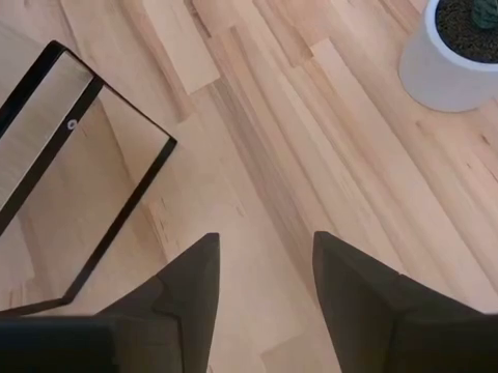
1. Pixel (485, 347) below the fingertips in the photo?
Yes.
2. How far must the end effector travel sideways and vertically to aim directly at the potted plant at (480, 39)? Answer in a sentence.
Move 17.9 centimeters right and 7.4 centimeters up.
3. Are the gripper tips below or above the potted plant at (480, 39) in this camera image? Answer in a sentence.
The gripper tips appear below the potted plant at (480, 39) in the camera image.
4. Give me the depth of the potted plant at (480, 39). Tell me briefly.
Depth: 26.0 centimeters.
